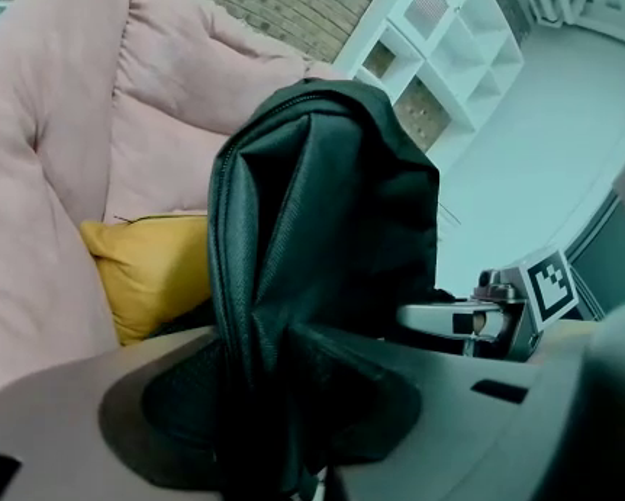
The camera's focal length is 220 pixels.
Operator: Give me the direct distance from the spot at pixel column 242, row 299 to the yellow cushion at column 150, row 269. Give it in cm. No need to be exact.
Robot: I get 15 centimeters.
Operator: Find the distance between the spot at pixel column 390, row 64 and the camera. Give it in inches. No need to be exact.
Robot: The depth is 39 inches.
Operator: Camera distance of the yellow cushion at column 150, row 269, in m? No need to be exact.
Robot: The yellow cushion at column 150, row 269 sits about 0.17 meters away.
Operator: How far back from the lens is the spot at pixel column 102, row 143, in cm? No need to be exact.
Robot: About 16 centimeters.
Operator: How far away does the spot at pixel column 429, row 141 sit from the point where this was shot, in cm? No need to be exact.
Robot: Estimated at 151 centimeters.
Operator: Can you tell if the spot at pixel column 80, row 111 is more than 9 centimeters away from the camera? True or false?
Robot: True.
